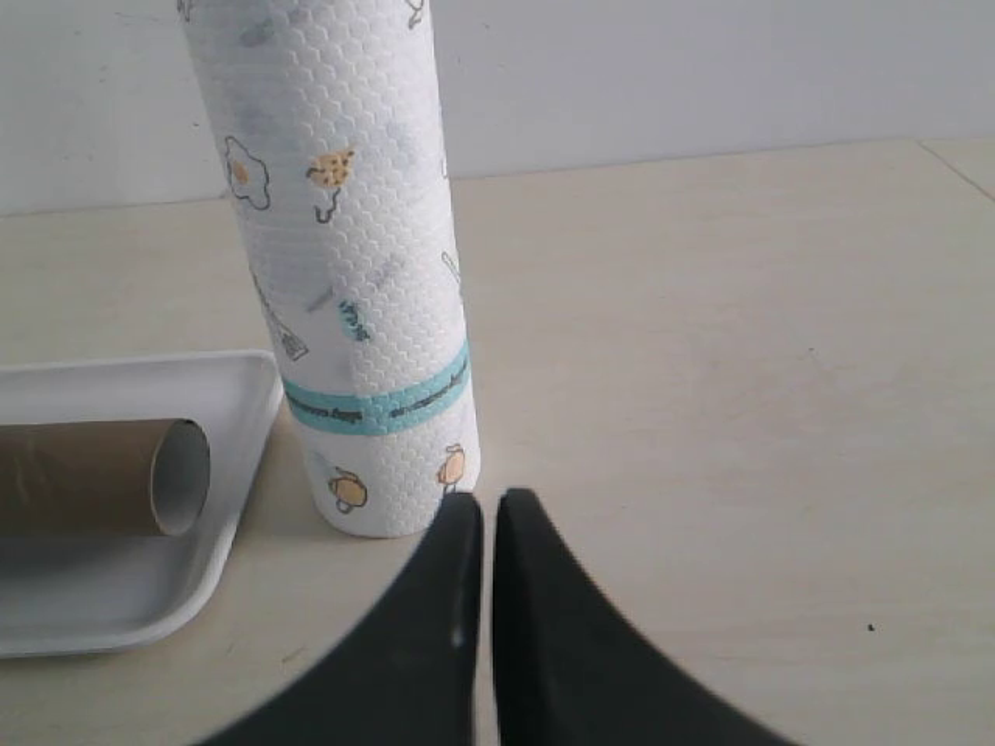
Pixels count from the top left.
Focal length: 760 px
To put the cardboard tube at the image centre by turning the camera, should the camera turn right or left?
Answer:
Left.
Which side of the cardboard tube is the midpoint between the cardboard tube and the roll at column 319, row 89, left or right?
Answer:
Right.
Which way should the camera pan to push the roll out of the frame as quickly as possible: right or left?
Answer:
Right.
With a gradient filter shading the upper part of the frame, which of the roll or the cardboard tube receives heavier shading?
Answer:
The roll.
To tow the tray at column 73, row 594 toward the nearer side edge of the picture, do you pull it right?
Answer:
No.
